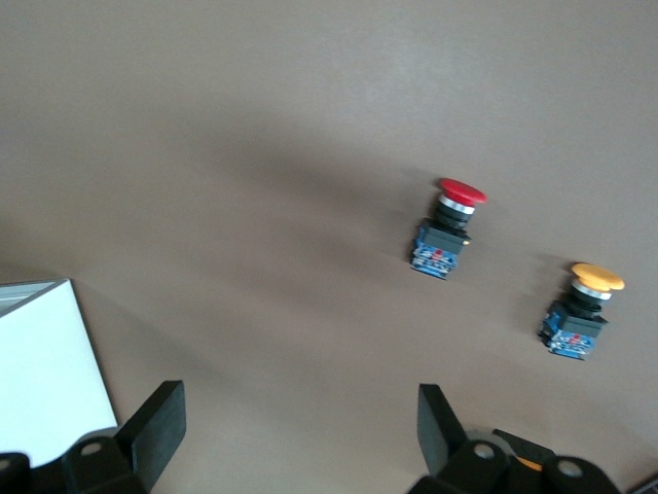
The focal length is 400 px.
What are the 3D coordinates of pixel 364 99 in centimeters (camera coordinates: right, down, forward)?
(2.6, -12.0, 31.9)

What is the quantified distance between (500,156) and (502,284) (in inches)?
4.53

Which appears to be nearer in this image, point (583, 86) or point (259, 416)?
point (583, 86)

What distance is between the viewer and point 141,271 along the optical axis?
1.265 feet

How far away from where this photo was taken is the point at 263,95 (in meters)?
0.32

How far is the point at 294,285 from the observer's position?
0.38 meters

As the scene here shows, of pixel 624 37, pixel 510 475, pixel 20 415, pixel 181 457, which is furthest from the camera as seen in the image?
pixel 181 457

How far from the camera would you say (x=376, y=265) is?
36.4 cm

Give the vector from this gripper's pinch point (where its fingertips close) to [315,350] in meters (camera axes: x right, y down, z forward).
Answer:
(-0.006, 0.042, 0.236)

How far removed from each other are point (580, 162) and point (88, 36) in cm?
41.3

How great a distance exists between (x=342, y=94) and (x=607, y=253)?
0.27 metres

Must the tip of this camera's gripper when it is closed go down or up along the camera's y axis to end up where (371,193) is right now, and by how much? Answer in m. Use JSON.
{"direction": "up", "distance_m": 0.107}

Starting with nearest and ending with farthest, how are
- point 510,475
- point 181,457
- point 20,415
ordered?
point 510,475 → point 20,415 → point 181,457

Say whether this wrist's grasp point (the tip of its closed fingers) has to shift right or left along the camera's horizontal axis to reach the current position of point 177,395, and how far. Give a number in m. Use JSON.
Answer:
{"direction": "left", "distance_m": 0.045}

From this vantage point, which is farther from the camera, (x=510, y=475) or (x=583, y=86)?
(x=583, y=86)

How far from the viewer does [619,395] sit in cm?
38.9

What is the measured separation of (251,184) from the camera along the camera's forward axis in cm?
34.9

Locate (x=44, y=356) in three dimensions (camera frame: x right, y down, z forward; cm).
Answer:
(-26.0, 9.8, 35.7)

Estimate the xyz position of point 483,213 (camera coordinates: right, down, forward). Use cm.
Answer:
(13.1, -3.0, 34.1)

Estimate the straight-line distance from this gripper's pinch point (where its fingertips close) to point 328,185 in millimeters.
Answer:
213

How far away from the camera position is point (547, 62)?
0.30 meters

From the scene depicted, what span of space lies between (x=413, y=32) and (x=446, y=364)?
29.9cm

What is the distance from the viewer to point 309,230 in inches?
14.11

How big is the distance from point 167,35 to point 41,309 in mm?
262

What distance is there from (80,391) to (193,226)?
21.1 centimetres

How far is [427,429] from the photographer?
0.435 ft

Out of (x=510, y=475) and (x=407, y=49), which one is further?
(x=407, y=49)
